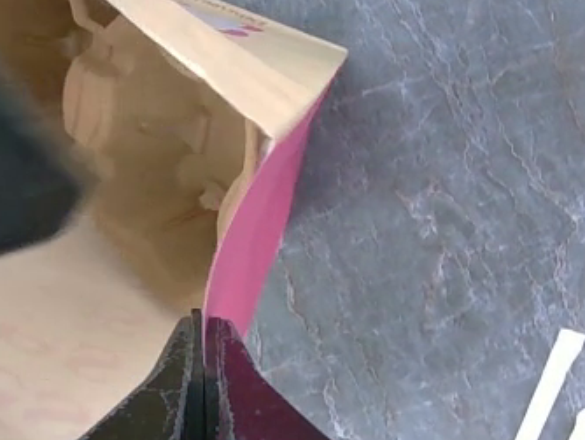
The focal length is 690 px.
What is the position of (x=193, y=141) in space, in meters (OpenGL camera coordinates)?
(-0.033, 0.026, -0.224)

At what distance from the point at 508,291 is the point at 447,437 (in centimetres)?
9.6

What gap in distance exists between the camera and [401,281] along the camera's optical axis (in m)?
0.399

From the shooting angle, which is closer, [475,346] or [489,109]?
[489,109]

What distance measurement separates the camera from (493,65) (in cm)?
37.6

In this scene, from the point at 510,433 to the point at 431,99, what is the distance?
20.3 centimetres

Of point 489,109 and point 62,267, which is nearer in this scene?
point 62,267

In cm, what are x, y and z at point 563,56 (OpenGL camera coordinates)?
(14.0, 8.5, -37.6)

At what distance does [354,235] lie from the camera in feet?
1.290

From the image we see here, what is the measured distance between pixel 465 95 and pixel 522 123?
0.035 metres

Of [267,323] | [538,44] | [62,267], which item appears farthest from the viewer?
[267,323]

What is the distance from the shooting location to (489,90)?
0.379 metres

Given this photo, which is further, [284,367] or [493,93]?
[284,367]

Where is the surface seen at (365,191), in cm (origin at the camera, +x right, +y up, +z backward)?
(3.9, 1.5, -38.8)

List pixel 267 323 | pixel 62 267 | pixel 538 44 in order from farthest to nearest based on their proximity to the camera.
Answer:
pixel 267 323 > pixel 538 44 > pixel 62 267

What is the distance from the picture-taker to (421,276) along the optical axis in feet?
1.307

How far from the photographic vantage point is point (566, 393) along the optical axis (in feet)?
1.359

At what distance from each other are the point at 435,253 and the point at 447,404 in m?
0.093

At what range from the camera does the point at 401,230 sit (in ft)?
1.290

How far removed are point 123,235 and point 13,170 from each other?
5.03 inches

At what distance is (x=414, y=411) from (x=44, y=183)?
1.148 feet

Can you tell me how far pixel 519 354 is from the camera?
40.9cm

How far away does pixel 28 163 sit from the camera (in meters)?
0.103
